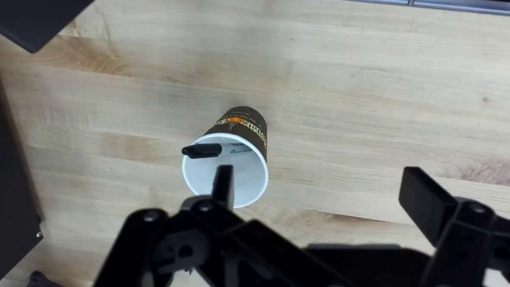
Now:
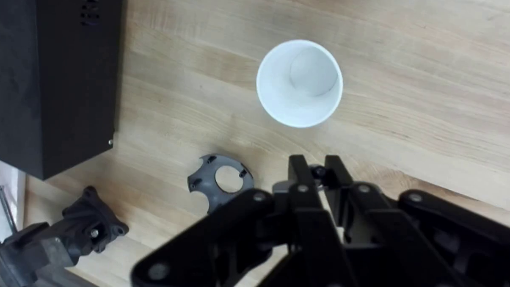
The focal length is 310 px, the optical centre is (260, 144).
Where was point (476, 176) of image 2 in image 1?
[378, 203]
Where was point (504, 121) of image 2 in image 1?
[387, 157]
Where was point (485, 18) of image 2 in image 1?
[348, 76]
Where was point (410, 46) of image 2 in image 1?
[291, 107]
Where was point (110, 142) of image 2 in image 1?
[38, 235]
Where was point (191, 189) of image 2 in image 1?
hidden
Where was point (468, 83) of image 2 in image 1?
[350, 131]
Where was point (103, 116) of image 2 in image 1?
[20, 217]
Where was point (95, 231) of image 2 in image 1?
out of view
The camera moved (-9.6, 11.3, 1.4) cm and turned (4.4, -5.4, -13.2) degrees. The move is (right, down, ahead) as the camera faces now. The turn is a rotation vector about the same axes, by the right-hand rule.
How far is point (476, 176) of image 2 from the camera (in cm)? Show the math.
Same point in image 1: (378, 203)
Lens distortion: small
Corrected for the turn = (378, 203) rotated by (-4.4, 5.4, 13.2) degrees = (395, 261)
Shift in y = 261 - 176 = 85 px
Pixels from centre = 261 - 144 = 117 px
Depth = (focal length · move down - pixels from centre · move ahead) / shift = (310 · 11.3 - 117 · 1.4) / 85 = (3503 - 163.8) / 85 = 3339.2 / 85 = 39.3 cm
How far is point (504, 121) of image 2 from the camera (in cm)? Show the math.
Same point in image 1: (387, 157)
Lens distortion: small
Corrected for the turn = (387, 157) rotated by (-4.4, 5.4, 13.2) degrees = (414, 216)
Shift in y = 216 - 121 = 95 px
Pixels from centre = 216 - 144 = 72 px
Depth = (focal length · move down - pixels from centre · move ahead) / shift = (310 · 11.3 - 72 · 1.4) / 95 = (3503 - 100.8) / 95 = 3402.2 / 95 = 35.8 cm
